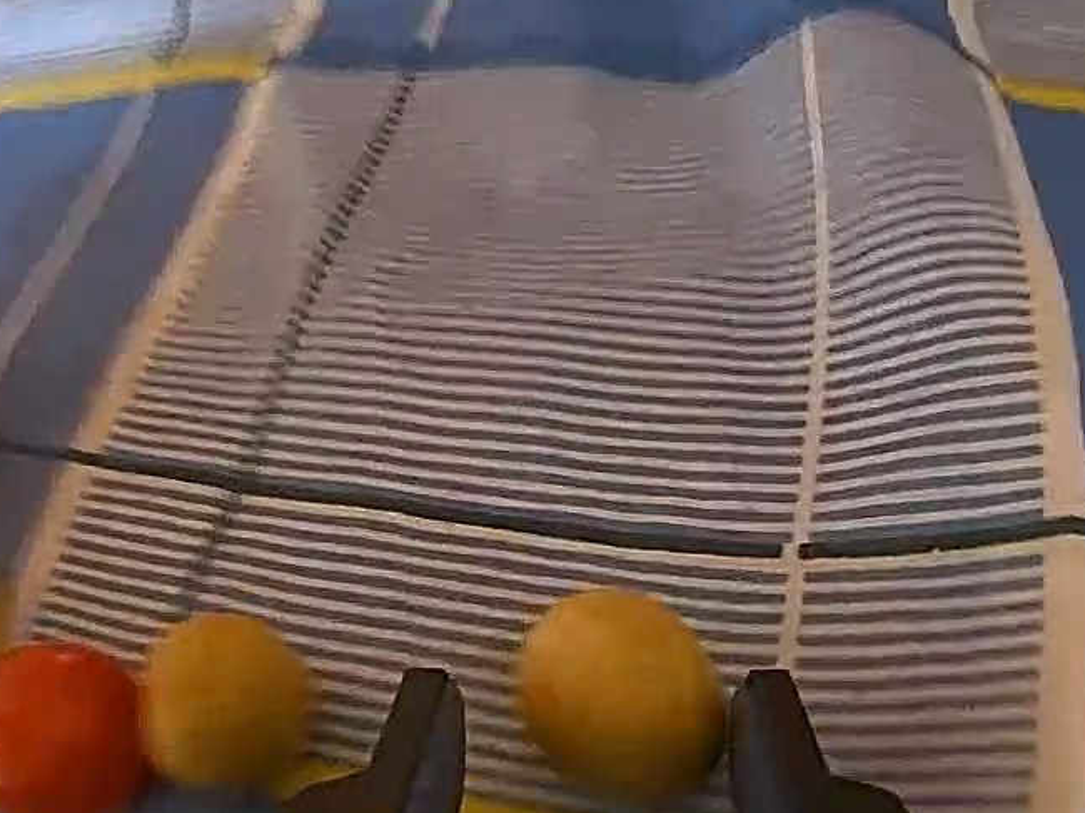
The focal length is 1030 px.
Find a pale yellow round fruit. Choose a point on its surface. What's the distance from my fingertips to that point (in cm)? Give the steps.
Where the fingertips would meet: at (603, 706), depth ~ 12.9 cm
Pale yellow round fruit: at (621, 691), depth ~ 12.5 cm
Ahead = object depth - fingertip depth = 12.5 - 12.9 = -0.4 cm
Right of the fingertips ~ 0.2 cm
Down from the fingertips ~ -0.3 cm
Total distance = sqrt(ahead**2 + right**2 + down**2) = sqrt((-0.4)**2 + 0.2**2 + (-0.3)**2) = 0.5 cm
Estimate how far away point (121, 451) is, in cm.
18.2
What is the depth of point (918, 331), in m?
0.155
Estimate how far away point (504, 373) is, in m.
0.176
